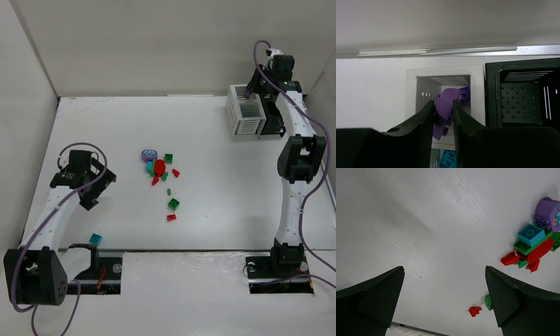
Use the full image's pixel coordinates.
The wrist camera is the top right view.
Input: Tool tip moves 2 inches along its heading. Still short of the white bin at (411, 91) afterwards? Reply YES or NO.
Output: NO
Input: The black bin at (518, 101): left or right of the hand?
Output: right
Input: Is it a move to the right to line the TCP up with the white bin at (411, 91)? Reply YES or NO.
Output: NO
Input: How far does the TCP still need to travel forward to reach the level of the purple brick at (448, 98) in inches? Number only.
Output: 0.3
Input: Distance, please: fingertips to the binned teal brick at (448, 158). Give it in inches. Number only.
Output: 6.1
Input: How far do the fingertips need to slide left or right to match up with the purple brick at (448, 98) in inches?
Output: right by 0.2
